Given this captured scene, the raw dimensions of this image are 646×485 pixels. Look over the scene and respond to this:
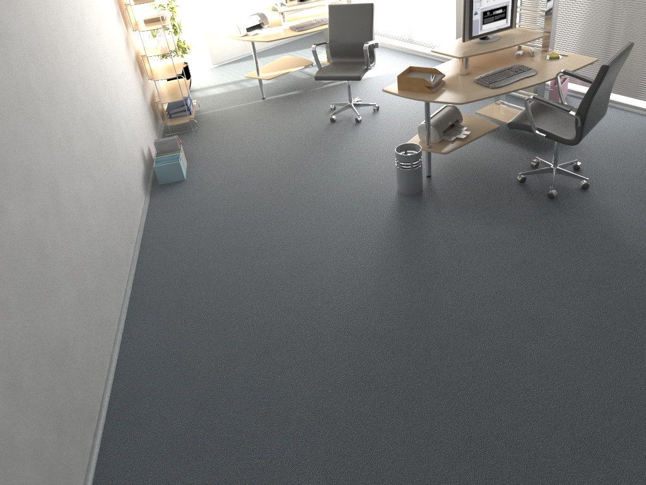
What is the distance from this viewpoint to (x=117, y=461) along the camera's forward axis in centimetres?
287

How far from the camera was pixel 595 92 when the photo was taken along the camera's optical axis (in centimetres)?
367

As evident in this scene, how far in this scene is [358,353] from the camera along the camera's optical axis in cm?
325

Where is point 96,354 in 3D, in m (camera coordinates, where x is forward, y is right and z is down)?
(3.24, -1.31, 0.65)

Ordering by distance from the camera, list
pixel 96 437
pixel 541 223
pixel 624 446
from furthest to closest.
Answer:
pixel 541 223 > pixel 96 437 > pixel 624 446

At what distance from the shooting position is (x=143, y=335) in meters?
3.61

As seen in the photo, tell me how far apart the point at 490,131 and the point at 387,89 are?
948mm

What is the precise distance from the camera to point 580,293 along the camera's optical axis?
3412mm

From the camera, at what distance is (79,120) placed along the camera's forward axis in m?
3.72

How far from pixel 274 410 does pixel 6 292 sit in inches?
56.2

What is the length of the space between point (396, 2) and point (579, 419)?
607cm

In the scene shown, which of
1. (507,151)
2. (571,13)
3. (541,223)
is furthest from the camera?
(571,13)

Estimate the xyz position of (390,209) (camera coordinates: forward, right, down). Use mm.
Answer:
(4429, 537, -262)

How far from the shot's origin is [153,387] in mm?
3240

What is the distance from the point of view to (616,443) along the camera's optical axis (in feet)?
8.53

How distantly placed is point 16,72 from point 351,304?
2.29 meters

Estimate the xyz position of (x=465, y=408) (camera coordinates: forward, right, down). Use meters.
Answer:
(2.86, 0.73, 0.85)

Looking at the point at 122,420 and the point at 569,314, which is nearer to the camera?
the point at 122,420

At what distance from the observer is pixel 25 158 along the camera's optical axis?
2.81 meters

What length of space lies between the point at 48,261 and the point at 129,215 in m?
1.63

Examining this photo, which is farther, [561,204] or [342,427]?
[561,204]

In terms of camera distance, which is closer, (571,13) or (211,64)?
(571,13)

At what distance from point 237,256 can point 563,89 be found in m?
3.66
